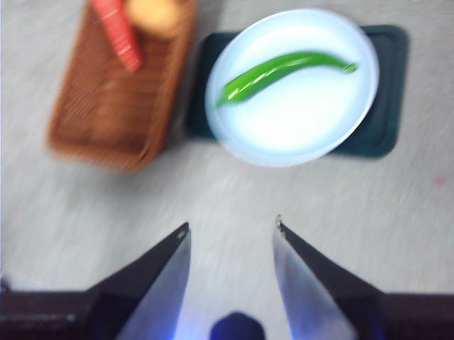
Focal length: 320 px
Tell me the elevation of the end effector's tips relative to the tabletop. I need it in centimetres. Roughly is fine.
26
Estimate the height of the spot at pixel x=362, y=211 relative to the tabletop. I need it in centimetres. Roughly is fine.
0
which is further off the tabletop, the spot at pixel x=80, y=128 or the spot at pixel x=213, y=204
spot at pixel x=80, y=128
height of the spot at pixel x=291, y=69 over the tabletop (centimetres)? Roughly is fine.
2
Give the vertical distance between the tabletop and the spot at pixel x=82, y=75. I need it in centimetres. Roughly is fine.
5
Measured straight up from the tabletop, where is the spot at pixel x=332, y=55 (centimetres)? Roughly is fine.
2
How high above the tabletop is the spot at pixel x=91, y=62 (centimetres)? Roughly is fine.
5
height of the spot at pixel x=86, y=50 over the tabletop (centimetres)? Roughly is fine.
6
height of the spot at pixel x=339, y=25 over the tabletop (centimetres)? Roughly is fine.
3
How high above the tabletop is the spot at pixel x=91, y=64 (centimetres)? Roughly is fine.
4
